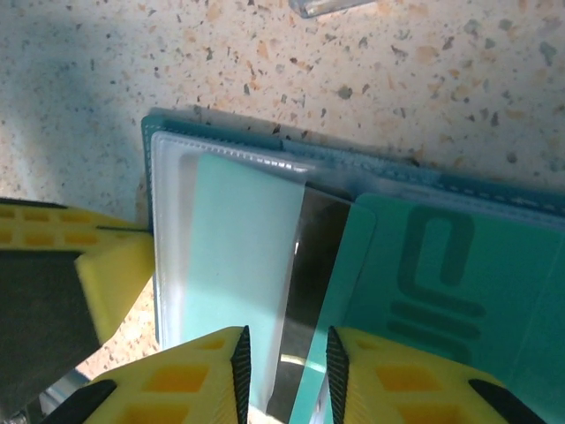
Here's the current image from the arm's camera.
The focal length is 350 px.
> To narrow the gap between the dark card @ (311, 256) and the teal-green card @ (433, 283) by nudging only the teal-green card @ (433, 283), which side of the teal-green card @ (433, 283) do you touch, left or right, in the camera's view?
right
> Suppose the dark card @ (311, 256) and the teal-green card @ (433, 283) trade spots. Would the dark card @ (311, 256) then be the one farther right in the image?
yes
